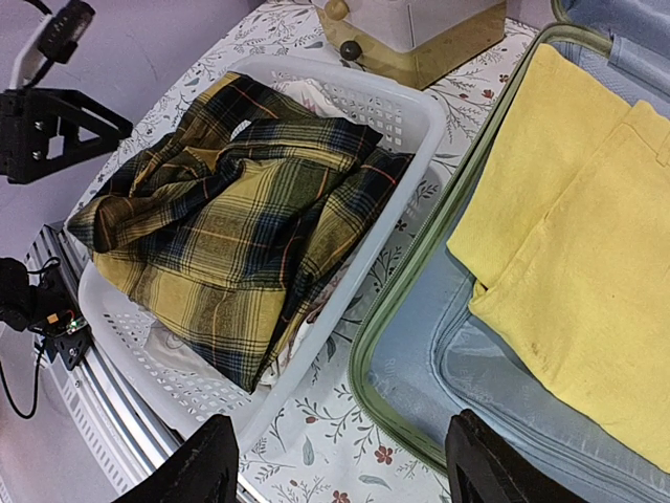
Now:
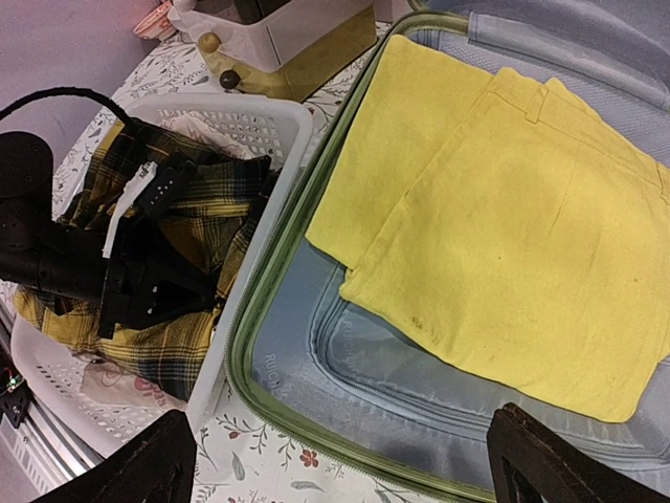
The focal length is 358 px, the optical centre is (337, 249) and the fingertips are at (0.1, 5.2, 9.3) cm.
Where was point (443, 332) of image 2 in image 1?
[553, 361]
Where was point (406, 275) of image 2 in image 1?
[535, 301]
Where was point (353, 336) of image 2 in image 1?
[468, 350]
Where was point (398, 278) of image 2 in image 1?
[528, 302]
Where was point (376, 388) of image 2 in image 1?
[484, 405]
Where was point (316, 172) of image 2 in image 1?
[464, 177]
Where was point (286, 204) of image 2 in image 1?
[420, 200]
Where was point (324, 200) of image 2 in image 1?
[469, 209]
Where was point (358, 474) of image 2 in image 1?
[428, 477]
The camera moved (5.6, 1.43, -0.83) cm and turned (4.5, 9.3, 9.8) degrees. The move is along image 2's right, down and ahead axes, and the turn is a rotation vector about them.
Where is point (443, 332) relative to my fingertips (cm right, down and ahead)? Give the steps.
In image 1: (553, 361)
Lens distortion: too large to triangulate
Depth ≈ 24.0 cm
Right of the camera ≈ 7.5 cm
Down from the camera ≈ 5.8 cm
From the fingertips = (right, down, depth) - fingertips = (7.5, 5.8, 24.0) - (0.1, 5.2, 9.3) = (7.4, 0.6, 14.7) cm
Between the fingers? no
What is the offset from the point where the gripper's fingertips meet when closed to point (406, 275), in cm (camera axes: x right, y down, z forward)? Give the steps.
In image 1: (535, 301)
Lens distortion: too large to triangulate
Depth ≈ 23.7 cm
Right of the camera ≈ 4.7 cm
Down from the camera ≈ 1.8 cm
From the fingertips = (right, down, depth) - fingertips = (4.7, 1.8, 23.7) - (0.1, 5.2, 9.3) = (4.6, -3.4, 14.4) cm
Between the fingers? no
